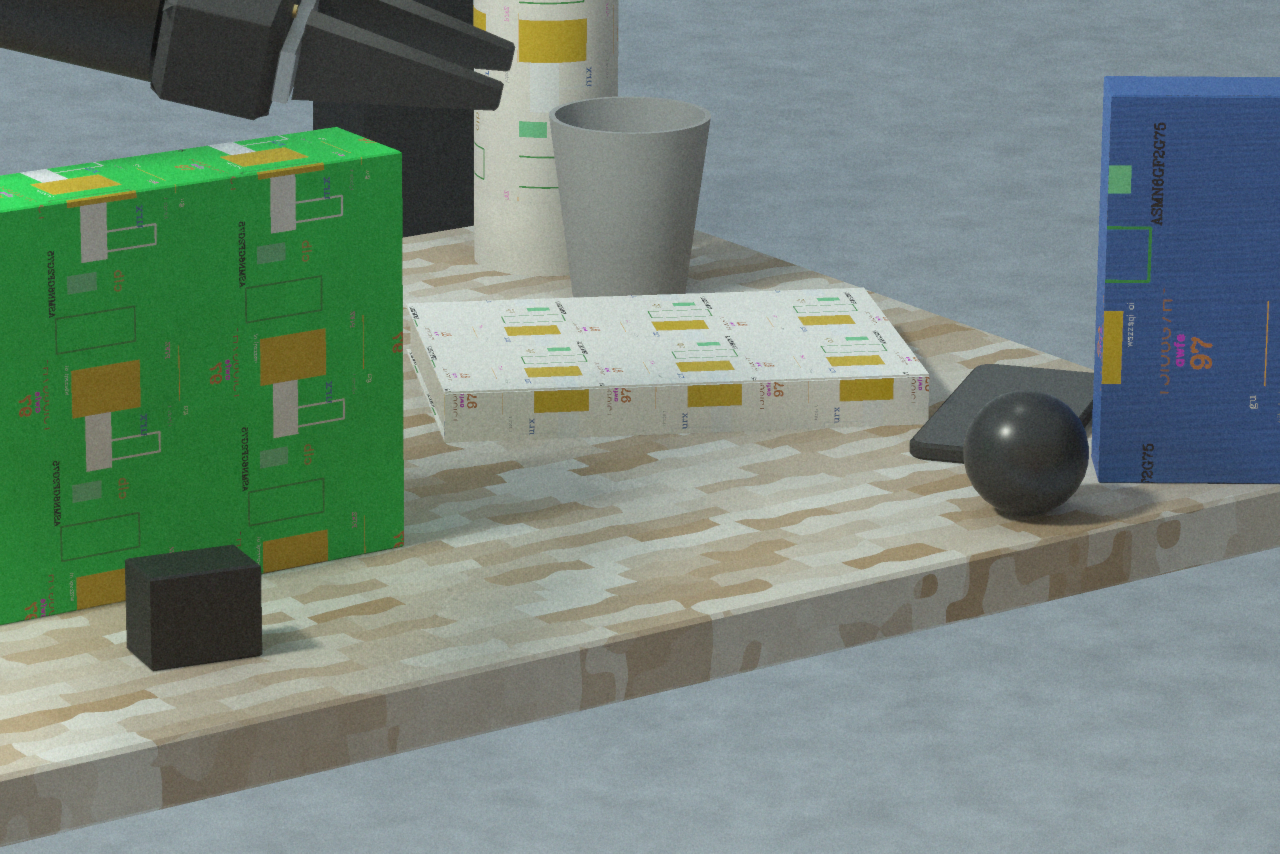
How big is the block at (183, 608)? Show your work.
Physical span ≈ 5.6 cm
Endpoints: (126, 616), (261, 598)
Span in the image = √((261 - 126)² + (616 - 598)²) = 136 px
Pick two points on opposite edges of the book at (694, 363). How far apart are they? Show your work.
Physical span ≈ 24.5 cm
Endpoints: (416, 373), (915, 356)
Span in the image = √((915 - 416)² + (373 - 356)²) = 499 px
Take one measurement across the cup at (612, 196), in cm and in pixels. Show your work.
Physical span ≈ 7.1 cm
Endpoints: (560, 198), (699, 193)
Span in the image = √((699 - 560)² + (198 - 193)²) = 139 px
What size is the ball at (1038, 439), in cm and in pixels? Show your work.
Physical span ≈ 5.6 cm
Endpoints: (982, 497), (1070, 408)
Span in the image = √((1070 - 982)² + (497 - 408)²) = 125 px
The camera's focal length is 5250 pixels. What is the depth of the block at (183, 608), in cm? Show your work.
Distance = focal length × physical span / span in the image = 5250 × 5.6 / 136 = 216.2 cm
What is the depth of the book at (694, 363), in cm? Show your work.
Distance = focal length × physical span / span in the image = 5250 × 24.5 / 499 = 257.8 cm
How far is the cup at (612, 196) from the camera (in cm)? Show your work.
Distance = focal length × physical span / span in the image = 5250 × 7.1 / 139 = 268.2 cm
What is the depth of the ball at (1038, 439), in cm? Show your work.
Distance = focal length × physical span / span in the image = 5250 × 5.6 / 125 = 235.2 cm
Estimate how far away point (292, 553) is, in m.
2.291
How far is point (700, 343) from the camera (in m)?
2.553
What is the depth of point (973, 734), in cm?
427.8
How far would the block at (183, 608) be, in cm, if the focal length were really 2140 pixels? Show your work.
Distance = focal length × physical span / span in the image = 2140 × 5.6 / 136 = 88.1 cm
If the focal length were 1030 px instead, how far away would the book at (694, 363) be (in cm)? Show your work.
Distance = focal length × physical span / span in the image = 1030 × 24.5 / 499 = 50.6 cm
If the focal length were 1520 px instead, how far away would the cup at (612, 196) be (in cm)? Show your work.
Distance = focal length × physical span / span in the image = 1520 × 7.1 / 139 = 77.6 cm
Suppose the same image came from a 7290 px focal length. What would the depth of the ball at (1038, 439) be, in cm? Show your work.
Distance = focal length × physical span / span in the image = 7290 × 5.6 / 125 = 326.6 cm
